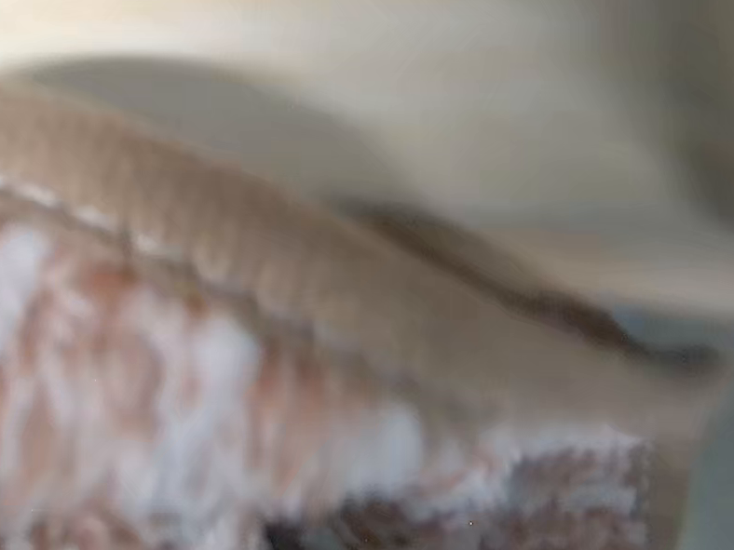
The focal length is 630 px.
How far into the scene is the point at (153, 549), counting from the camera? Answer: 7cm
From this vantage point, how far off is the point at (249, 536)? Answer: 8cm
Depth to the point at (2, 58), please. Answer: 6cm
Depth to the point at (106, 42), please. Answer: 6cm
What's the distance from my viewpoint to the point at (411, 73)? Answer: 6cm
